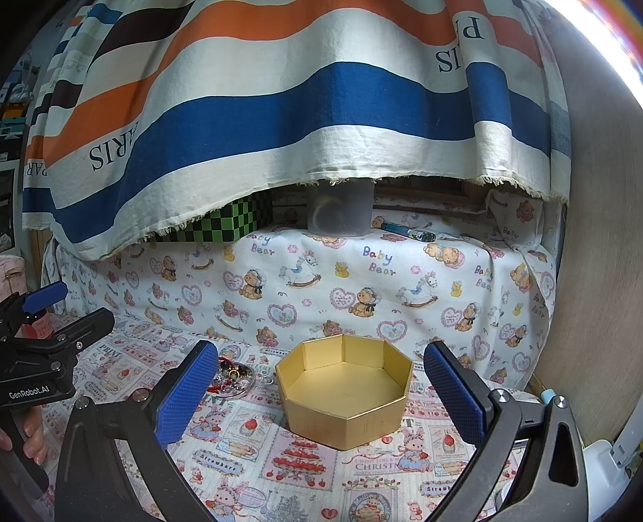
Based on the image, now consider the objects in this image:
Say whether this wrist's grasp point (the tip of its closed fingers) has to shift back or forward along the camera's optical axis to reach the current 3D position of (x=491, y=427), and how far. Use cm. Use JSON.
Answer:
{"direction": "back", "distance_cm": 8.0}

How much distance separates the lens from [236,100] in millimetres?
190

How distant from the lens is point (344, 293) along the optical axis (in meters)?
0.273

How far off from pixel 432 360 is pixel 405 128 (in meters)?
0.202

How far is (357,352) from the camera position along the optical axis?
0.266 metres

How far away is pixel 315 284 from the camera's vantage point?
0.275 m

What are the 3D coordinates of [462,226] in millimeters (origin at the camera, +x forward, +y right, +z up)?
(324, 211, 66)

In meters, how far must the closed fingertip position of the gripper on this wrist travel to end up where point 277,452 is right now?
0.116

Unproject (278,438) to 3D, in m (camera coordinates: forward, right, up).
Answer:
(0.169, -0.036, -0.140)

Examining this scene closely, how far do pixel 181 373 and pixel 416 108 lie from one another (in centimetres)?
27.8

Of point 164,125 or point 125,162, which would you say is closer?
point 164,125

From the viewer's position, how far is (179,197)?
0.183m

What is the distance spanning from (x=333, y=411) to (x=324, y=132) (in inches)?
9.44

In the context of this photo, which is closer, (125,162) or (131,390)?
(131,390)

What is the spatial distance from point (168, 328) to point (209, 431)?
0.210m

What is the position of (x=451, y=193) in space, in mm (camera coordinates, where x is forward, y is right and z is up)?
(364, 221, 132)

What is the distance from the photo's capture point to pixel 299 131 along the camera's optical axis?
0.681 feet

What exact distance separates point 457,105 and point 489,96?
0.080 meters

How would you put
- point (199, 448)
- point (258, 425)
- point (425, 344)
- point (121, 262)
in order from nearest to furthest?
point (199, 448) → point (258, 425) → point (425, 344) → point (121, 262)

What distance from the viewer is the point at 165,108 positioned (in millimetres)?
158

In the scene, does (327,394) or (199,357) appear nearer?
(199,357)

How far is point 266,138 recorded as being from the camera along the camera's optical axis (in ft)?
0.737

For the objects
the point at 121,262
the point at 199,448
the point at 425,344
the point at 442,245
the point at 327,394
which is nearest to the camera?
the point at 199,448

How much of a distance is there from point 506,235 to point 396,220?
0.178 m

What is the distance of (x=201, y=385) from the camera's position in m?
0.083

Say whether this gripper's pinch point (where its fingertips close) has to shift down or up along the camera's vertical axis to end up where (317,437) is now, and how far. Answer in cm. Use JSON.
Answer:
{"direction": "down", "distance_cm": 9.6}

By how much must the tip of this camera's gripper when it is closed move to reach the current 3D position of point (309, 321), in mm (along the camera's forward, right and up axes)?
(158, -16, -23)
